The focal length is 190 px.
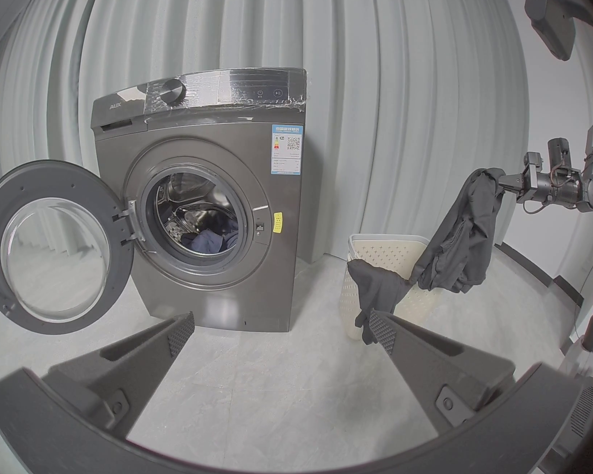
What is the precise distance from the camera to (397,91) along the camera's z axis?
736 millimetres

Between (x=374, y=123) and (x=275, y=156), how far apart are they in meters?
0.703

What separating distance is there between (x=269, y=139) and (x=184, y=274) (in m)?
0.477

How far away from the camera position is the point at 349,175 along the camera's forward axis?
3.170ft

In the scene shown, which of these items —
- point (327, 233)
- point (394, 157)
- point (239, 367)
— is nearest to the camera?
point (239, 367)

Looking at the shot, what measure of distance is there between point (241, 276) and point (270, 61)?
0.932m

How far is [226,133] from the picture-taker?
1.152ft

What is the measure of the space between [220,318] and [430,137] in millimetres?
1371

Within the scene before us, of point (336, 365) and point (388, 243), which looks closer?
point (336, 365)

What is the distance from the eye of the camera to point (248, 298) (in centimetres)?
58.5

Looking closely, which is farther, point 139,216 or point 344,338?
point 344,338

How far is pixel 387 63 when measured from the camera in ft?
2.201

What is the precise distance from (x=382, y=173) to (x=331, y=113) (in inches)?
17.01

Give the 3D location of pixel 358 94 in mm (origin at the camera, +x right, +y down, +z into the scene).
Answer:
(328, -698, 763)

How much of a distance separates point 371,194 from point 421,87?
689 millimetres

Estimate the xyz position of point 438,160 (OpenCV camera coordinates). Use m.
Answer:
(0.897, -0.448, 0.958)

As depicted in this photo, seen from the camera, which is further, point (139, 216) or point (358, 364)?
point (358, 364)

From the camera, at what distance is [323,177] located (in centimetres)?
89.9

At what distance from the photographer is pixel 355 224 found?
1057 mm

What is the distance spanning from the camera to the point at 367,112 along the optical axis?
78.5cm

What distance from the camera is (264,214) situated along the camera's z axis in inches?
17.98

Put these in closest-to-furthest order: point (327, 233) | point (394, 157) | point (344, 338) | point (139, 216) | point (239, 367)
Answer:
point (139, 216), point (239, 367), point (344, 338), point (394, 157), point (327, 233)

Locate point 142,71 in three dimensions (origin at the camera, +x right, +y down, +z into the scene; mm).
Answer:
(-770, -834, 539)
